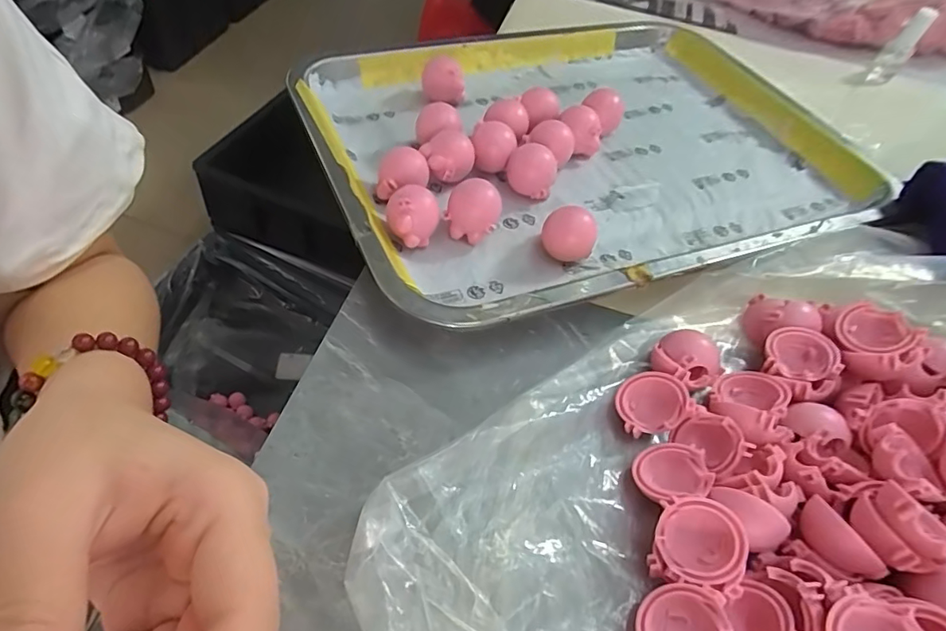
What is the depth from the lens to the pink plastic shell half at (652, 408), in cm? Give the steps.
Edge pixels: (614, 400), (691, 400)
Actual span parallel to the image plane ≈ 3.5 cm
Apparent span = 691 − 614 = 77 px
Focal length ≈ 510 px
Distance = focal length × actual span ÷ apparent span = 510 × 3.5 ÷ 77 = 23.2 cm
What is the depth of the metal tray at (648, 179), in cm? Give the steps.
Edge pixels: (372, 277), (859, 152)
Actual span parallel to the image plane ≈ 34.0 cm
Apparent span = √((859 − 372)² + (277 − 152)²) = 503 px
Distance = focal length × actual span ÷ apparent span = 510 × 34.0 ÷ 503 = 34.5 cm
